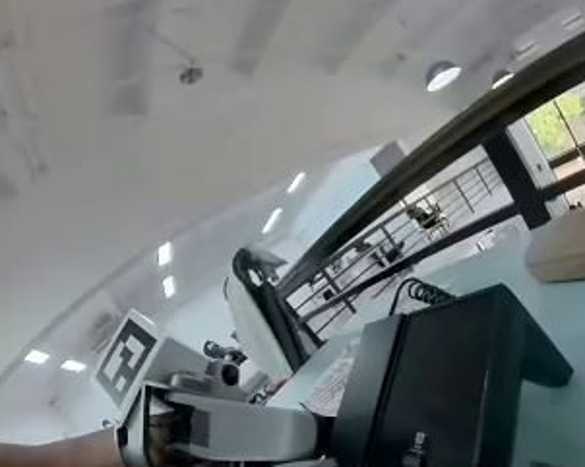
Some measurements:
Taking depth into account, what's the distance between pixel column 456, row 204 and pixel column 254, row 175? Roughly is fine. Write numbers in words.
Answer:
three hundred sixty-two centimetres
Taking depth into account, what's the distance between pixel column 487, row 454 and pixel column 431, row 293? Roughly is fine. Write numbers in words.
Answer:
fifteen centimetres
Taking depth into account, what's the distance between pixel column 338, row 88 and pixel column 388, row 466? Roughly is fine. Write numbers in words.
Answer:
five hundred twenty-six centimetres
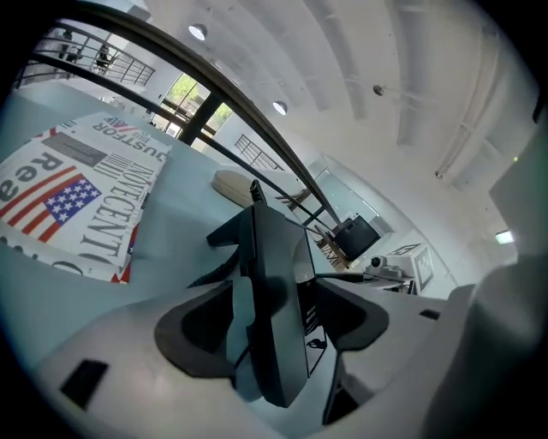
Taking depth into account, what's the distance between pixel column 376, row 180 and pixel column 266, row 135? Roughly is fine. Write numbers in words.
Answer:
three hundred twenty-three centimetres
Taking depth into account, what's the distance between pixel column 242, row 145 and pixel column 189, row 113? Roughly is fine. Write numbers in words.
Answer:
two hundred eighty-one centimetres
Taking depth into account, what's the distance between pixel column 384, row 139 and pixel column 379, row 271? Roughly is fine. Write numbers in words.
Answer:
four hundred sixteen centimetres
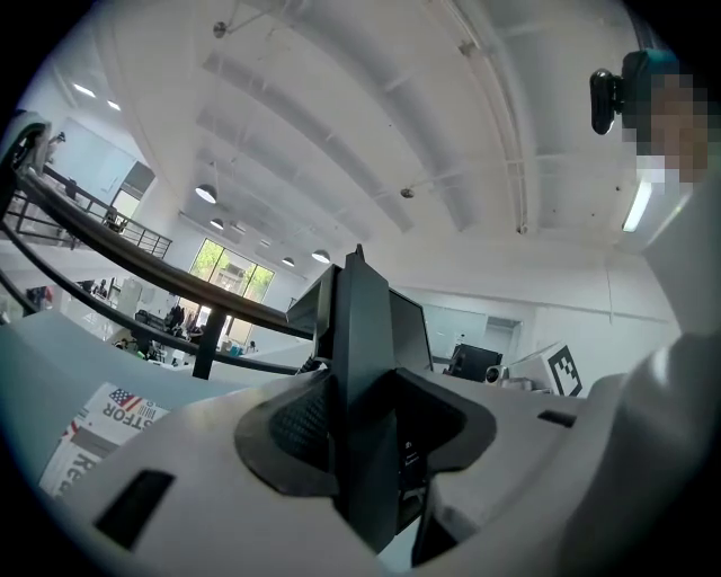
Taking depth into account, what's the distance between pixel column 471, row 347 and pixel column 457, row 149? Roughly is fine. Write numbers in words.
Answer:
two hundred sixty-six centimetres
Taking depth into account, what's the distance between pixel column 402, row 213 and pixel column 407, row 255? Roughly is fine. Write numbers in words.
Answer:
one hundred one centimetres
Taking depth into account, what's the distance between pixel column 340, row 180 and pixel column 344, row 398? Roughly is fine. Write numbers in words.
Answer:
four hundred nine centimetres
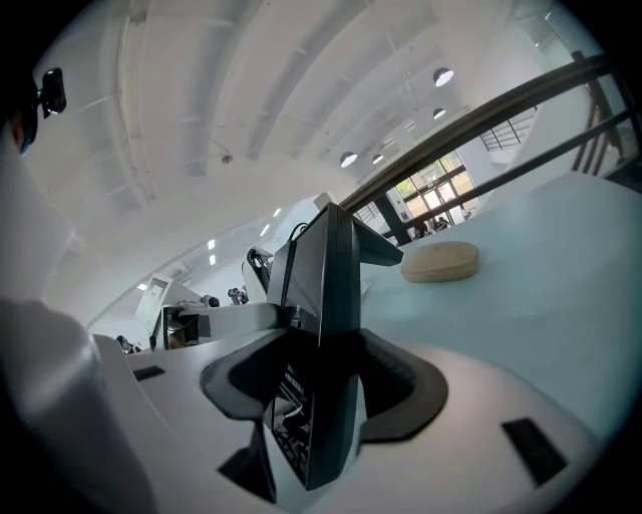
Taking depth into account, what's the distance between pixel column 390, row 142 and pixel column 201, row 210? Roughly is fine. Write numbers in words.
Answer:
six hundred forty-one centimetres
Taking depth into account, what's the distance between pixel column 417, row 150 and pixel column 441, row 143? Roughly is fine. Write numbers in words.
Answer:
eight centimetres
Taking depth into account, what's the distance between pixel column 394, row 165 and pixel column 259, row 307? Roughly is fine. Write numbers in words.
Answer:
sixty-one centimetres
